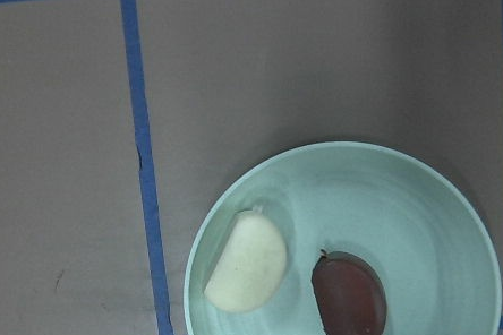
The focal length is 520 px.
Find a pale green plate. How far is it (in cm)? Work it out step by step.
Pixel: (366, 200)
Edge pixels: (185, 295), (500, 295)
Span in the image = 500 - 185 = 315 px
True span ≈ 19.8 cm
Distance = focal length * true span / span in the image = 520 * 19.8 / 315 = 32.7 cm
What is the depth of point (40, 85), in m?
0.346
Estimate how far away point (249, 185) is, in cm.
32.8
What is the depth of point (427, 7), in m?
0.332
